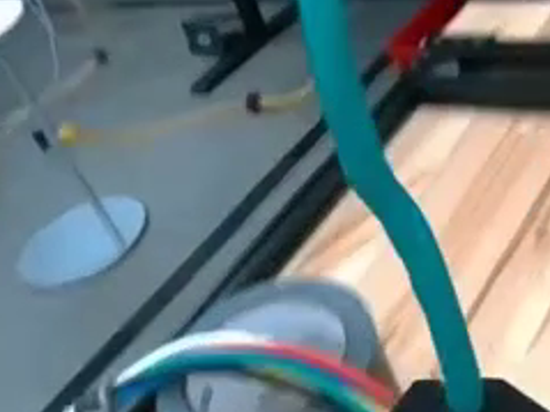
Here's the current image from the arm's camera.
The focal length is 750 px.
Q: From this vantage point, how far off is the surface at (33, 33)? Measure in feet. Format: JSON
A: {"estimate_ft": 14.1}
Q: Is distance camera to the grey roll at pixel (265, 399) smaller than 0.7 feet? Format: JSON
A: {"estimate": false}
Q: I need to know which of the surface at (100, 63) and the surface at (3, 284) is farther from the camera. Format: JSON
A: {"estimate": "surface at (100, 63)"}
Q: Tell me the distance from the camera to the surface at (500, 369). Measure in feet. Format: JSON
A: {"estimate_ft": 1.2}
Q: which is nearer, the surface at (164, 37) or the surface at (466, 97)
Format: JSON
A: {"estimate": "surface at (466, 97)"}
Q: distance camera the surface at (17, 118)
Measure in feet. Format: JSON
A: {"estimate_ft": 11.1}
Q: Measure the grey roll at pixel (265, 399) to the surface at (500, 369), straight line. Measure in feet. Format: JSON
A: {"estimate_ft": 0.4}
